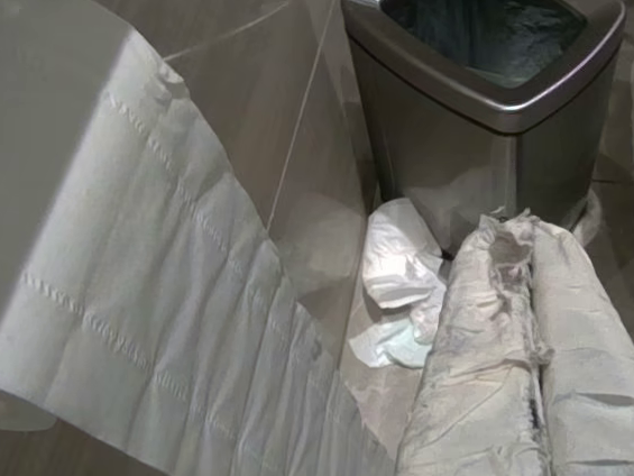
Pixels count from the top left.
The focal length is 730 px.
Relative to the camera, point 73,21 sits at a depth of 20.5 centimetres.
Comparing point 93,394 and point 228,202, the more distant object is point 228,202.
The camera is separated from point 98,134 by 20.0 centimetres.
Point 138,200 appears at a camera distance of 21.7 centimetres.
